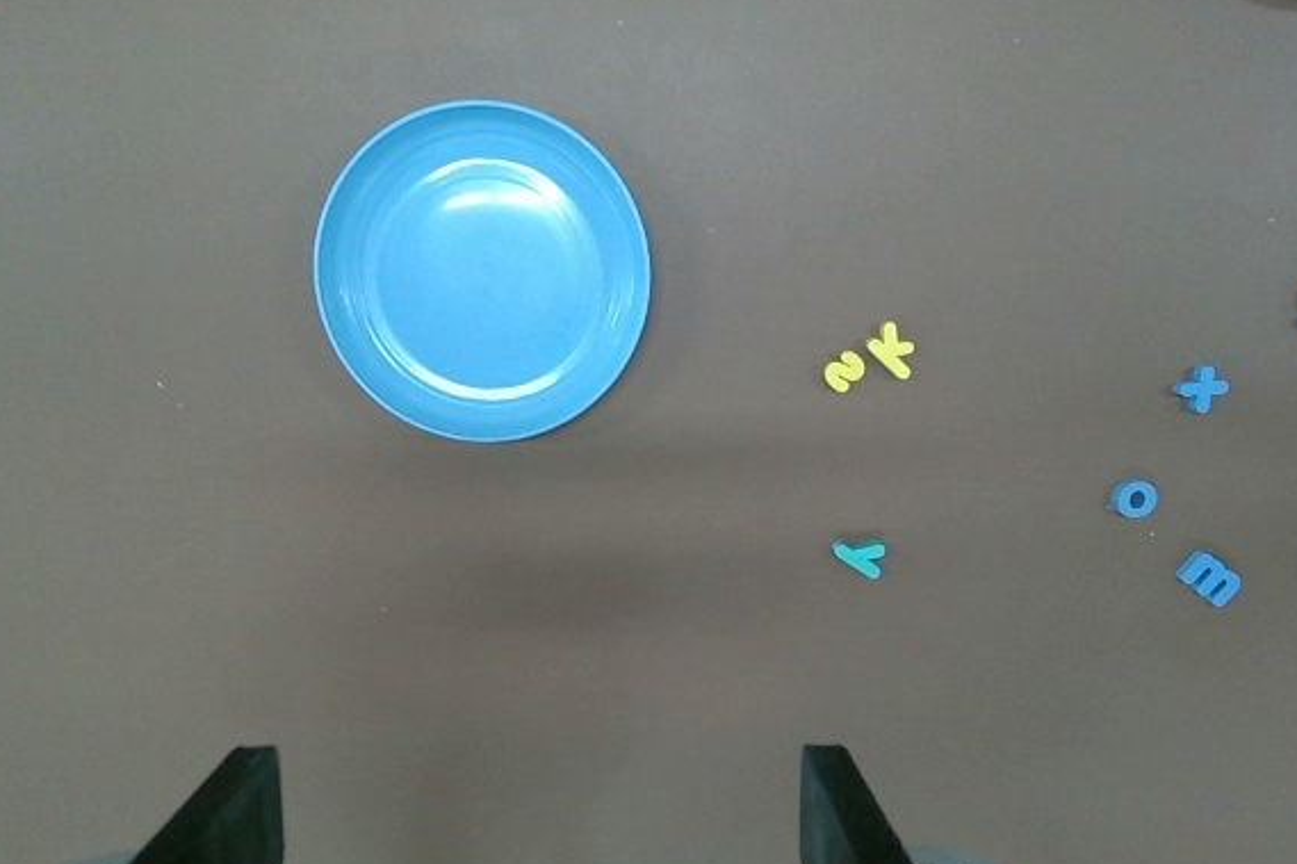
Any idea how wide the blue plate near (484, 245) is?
roughly 7.7 inches
